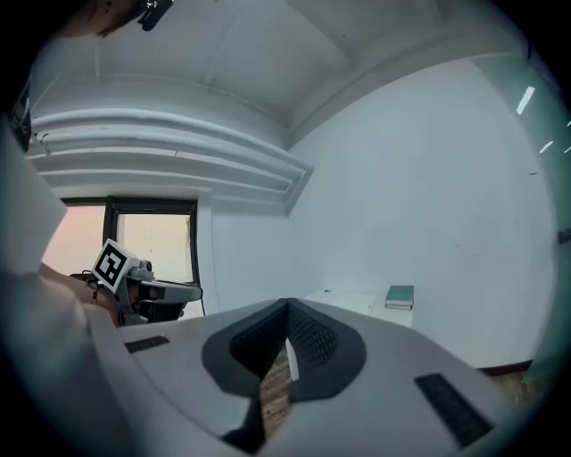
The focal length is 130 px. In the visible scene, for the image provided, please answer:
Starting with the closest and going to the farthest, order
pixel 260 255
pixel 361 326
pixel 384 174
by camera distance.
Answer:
1. pixel 361 326
2. pixel 384 174
3. pixel 260 255

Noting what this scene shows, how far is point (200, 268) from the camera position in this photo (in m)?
1.027

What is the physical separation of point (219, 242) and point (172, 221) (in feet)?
1.966

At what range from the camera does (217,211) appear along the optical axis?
1207 mm

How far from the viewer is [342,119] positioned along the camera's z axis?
3.602ft

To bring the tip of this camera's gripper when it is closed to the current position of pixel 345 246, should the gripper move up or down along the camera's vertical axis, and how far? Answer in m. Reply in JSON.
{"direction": "down", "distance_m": 0.105}

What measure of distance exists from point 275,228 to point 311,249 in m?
0.484

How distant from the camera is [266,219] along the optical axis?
152.8cm

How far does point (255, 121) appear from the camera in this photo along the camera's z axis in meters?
1.566

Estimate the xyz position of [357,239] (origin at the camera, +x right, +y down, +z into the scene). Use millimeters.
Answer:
(599, 88, 1065)

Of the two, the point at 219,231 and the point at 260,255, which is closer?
the point at 219,231

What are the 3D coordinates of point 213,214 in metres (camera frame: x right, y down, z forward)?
(-0.688, -0.138, 1.179)

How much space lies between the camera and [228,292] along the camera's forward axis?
1147mm

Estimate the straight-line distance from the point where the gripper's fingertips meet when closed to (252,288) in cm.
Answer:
135.5

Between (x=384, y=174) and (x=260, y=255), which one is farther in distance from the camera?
(x=260, y=255)

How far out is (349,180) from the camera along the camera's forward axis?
1.106 meters

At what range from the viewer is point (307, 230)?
1.514m

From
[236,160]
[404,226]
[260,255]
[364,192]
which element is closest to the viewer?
[404,226]

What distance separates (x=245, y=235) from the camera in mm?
1351

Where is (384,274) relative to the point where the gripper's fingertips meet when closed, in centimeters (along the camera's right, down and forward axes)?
(76.3, 29.5, 76.9)

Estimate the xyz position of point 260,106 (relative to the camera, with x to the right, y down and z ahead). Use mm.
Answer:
(-387, -1850, 1602)

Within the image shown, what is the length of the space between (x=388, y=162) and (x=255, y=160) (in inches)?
44.48

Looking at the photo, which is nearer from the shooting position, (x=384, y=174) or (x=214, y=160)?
(x=384, y=174)

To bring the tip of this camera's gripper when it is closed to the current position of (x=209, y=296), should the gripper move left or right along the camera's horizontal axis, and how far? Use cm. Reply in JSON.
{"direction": "left", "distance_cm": 67.9}

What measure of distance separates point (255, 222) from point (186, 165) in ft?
2.966

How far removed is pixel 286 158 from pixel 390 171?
2.904 feet

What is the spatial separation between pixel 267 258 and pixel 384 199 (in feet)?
4.072
